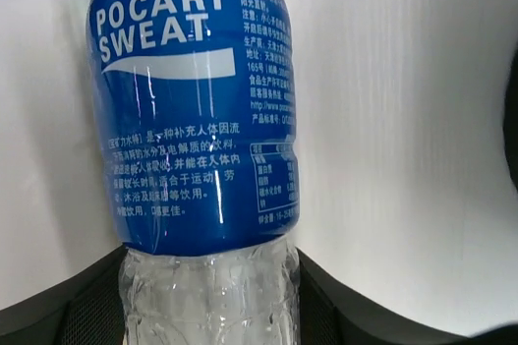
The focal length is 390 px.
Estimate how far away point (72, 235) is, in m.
0.19
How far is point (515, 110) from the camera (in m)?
0.17
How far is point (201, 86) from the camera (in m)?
0.09
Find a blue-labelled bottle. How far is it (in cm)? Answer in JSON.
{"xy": [191, 52], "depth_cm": 9.1}
